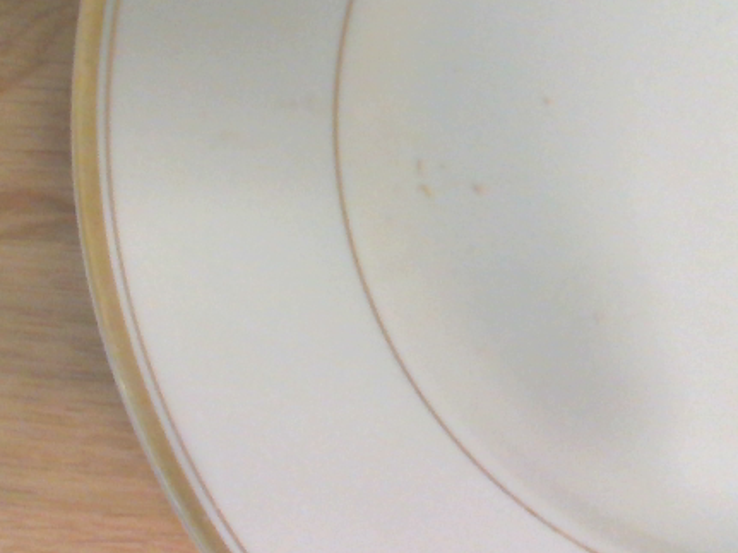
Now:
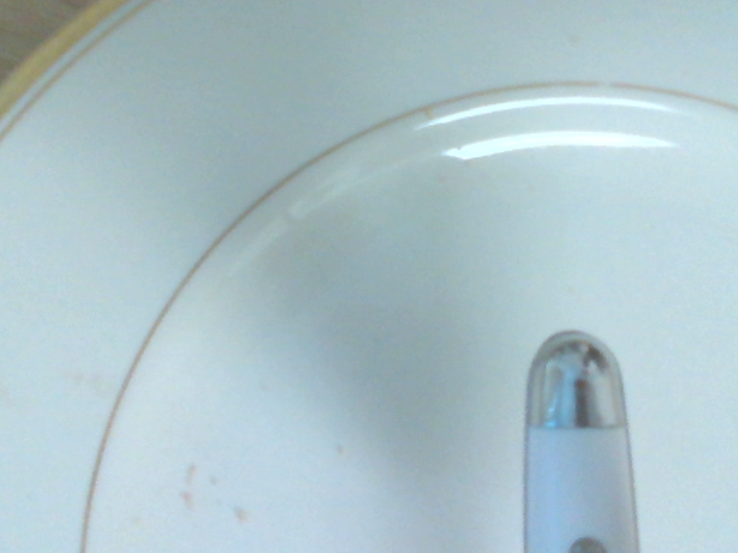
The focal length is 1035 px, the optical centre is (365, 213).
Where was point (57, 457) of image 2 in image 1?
[301, 179]
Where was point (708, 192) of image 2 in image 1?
out of view
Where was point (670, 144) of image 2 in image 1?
out of view
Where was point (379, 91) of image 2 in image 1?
out of view
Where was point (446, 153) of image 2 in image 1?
out of view
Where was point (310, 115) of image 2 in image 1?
out of view
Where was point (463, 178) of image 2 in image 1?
out of view
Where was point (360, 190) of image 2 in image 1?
out of view
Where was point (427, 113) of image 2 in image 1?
out of view
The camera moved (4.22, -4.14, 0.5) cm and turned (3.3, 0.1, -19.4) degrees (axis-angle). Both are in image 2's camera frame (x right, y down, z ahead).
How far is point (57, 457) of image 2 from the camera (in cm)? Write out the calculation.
Match in image 1: (301, 179)
Lens distortion: small
With the camera's turn undone = (301, 179) rotated by (-3.3, -0.1, 19.4) degrees = (304, 218)
Disparity in x = 304 - 57 = 247 px
Pixels from centre = 304 - 365 = -61 px
Depth = (focal length * move right - pixels from centre * move ahead) / disparity = (1035 * 4.22 - (-61) * 0.5) / 247 = (4367.7 - (-30.5)) / 247 = 4398.2 / 247 = 17.8 cm
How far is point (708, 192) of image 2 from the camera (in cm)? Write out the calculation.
Match in image 1: out of view, so can't triangulate
Depth by eye ~ 18.9 cm
